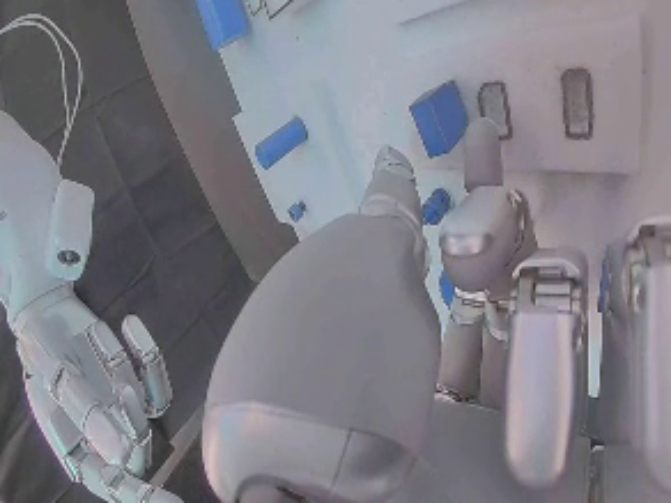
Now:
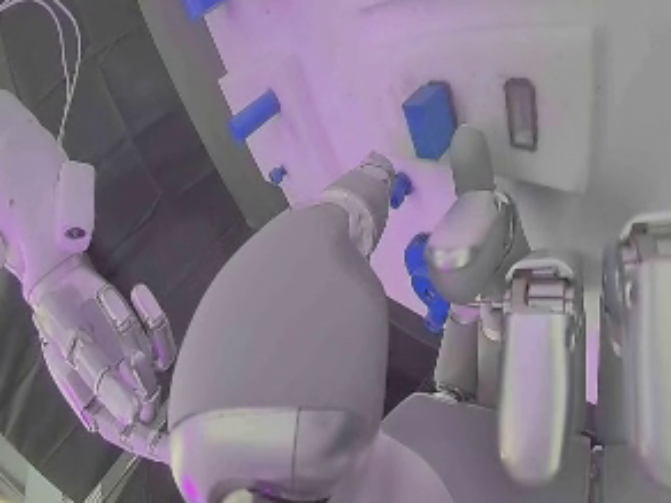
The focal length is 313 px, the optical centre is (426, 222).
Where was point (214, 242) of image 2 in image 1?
[212, 301]
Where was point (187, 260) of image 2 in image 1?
[184, 319]
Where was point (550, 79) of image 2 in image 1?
[605, 66]
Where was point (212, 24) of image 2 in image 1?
[229, 60]
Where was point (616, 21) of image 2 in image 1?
[657, 11]
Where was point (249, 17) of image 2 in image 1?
[274, 46]
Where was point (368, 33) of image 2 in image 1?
[415, 45]
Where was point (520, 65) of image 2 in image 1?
[577, 56]
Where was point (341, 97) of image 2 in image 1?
[377, 117]
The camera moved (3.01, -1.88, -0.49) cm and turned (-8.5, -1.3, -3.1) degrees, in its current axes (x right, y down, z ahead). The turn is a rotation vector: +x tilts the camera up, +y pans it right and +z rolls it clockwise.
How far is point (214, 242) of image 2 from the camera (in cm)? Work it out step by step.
Same point in image 1: (212, 301)
Lens distortion: too large to triangulate
Estimated depth ~ 117.9 cm
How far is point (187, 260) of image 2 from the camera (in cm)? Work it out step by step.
Same point in image 1: (184, 319)
Lens distortion: too large to triangulate
Estimated depth ~ 107.0 cm
